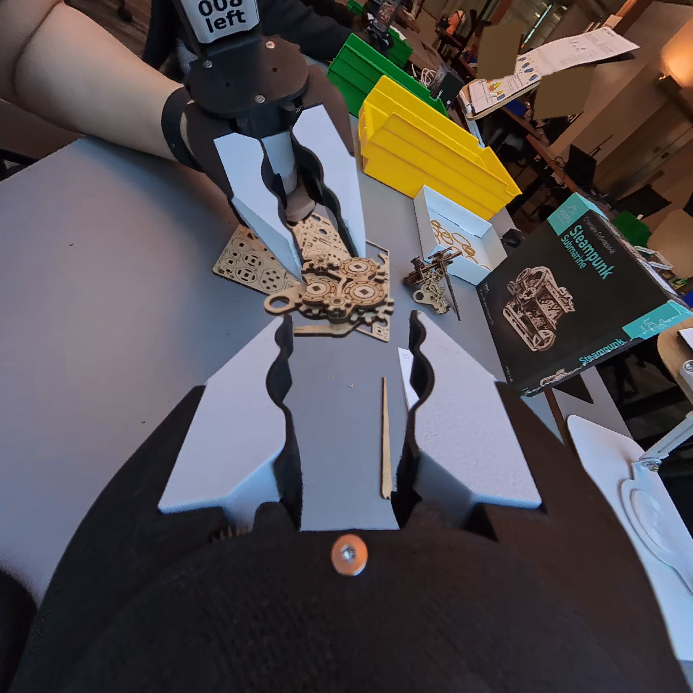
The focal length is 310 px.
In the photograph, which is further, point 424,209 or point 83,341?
point 424,209

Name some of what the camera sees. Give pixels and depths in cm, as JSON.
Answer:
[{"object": "wooden stick", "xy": [385, 438], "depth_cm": 25.3}, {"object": "cut-out sheet", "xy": [250, 264], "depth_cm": 29.4}, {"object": "black-and-teal kit box", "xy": [574, 299], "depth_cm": 32.5}]

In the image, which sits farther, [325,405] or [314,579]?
[325,405]

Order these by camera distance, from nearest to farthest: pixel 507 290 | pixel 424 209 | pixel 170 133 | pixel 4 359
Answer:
pixel 4 359 → pixel 170 133 → pixel 507 290 → pixel 424 209

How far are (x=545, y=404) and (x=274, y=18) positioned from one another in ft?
3.417

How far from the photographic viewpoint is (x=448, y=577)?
0.048 m

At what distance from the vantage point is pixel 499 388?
3.50 inches

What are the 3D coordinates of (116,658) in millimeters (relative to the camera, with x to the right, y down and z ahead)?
(-30, 41, 42)

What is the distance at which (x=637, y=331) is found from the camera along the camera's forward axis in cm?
26.8

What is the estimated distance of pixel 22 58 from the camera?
0.853ft

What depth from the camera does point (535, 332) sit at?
360 mm

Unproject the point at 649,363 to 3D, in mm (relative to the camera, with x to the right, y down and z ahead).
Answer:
(2263, 125, 2224)

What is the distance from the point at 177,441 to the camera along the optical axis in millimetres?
76

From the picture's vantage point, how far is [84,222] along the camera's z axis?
9.58 inches

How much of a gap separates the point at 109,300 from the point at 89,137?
197mm

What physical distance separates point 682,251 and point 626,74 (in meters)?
5.258

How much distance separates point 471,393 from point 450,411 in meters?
0.010

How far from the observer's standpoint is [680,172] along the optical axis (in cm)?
420.2
